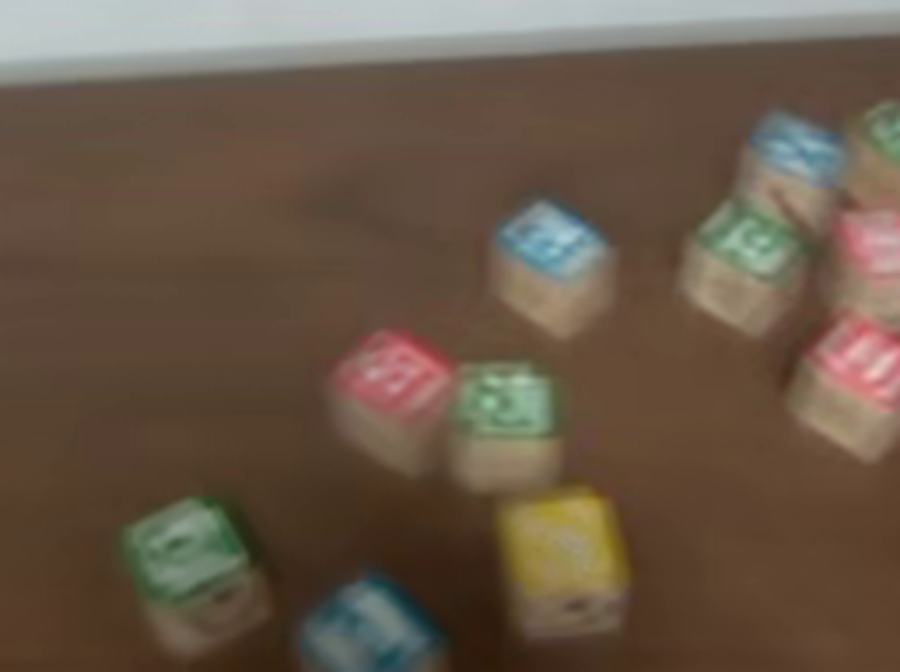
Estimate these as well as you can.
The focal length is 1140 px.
Q1. In which direction, leftward or rightward from the camera, would a sideways sweep of the yellow cube seen at (569, 582) bring it into contact with the plain-faced cube seen at (201, 586)?
A1. leftward

Q2. If the photo were rotated 90 degrees counterclockwise, would the yellow cube seen at (569, 582) appear above or below the plain-faced cube seen at (201, 586)?
A2. above

